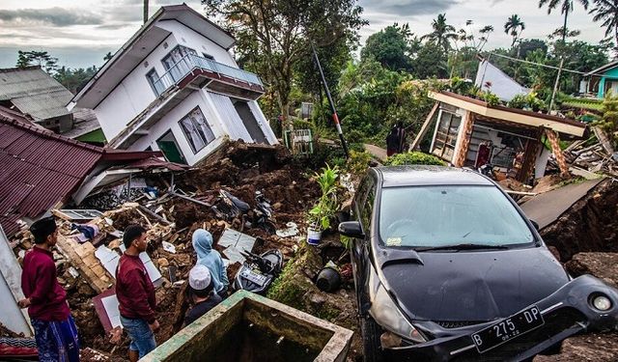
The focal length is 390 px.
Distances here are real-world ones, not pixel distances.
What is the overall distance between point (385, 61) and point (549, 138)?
36.5m

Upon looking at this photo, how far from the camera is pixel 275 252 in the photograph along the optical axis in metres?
6.53

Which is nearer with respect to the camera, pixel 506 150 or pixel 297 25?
pixel 506 150

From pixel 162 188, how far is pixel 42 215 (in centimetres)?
342

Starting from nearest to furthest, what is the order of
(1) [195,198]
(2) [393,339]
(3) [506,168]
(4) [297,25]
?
(2) [393,339], (1) [195,198], (3) [506,168], (4) [297,25]

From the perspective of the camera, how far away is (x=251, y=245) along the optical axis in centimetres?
816

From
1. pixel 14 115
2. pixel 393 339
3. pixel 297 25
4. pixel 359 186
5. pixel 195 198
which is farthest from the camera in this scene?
pixel 297 25

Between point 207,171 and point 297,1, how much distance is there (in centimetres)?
1051

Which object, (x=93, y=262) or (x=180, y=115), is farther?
(x=180, y=115)

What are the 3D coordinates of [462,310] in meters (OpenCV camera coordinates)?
(1.16, 0.98, 2.98)

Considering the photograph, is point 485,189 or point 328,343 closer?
point 328,343

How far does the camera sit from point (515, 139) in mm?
15320

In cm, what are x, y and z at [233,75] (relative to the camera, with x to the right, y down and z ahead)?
(-342, -475, 1781)

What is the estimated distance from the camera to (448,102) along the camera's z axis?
1578cm

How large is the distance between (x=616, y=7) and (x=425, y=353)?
58.9m

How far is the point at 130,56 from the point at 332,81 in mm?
11645

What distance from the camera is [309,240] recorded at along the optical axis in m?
6.54

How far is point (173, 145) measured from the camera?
1720 centimetres

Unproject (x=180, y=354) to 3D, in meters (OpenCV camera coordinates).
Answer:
(-0.81, 1.10, 2.49)

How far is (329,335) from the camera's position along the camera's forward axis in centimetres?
272

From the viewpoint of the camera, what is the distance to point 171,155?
57.2 feet

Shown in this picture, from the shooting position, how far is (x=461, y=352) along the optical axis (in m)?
2.70

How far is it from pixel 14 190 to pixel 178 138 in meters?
9.20
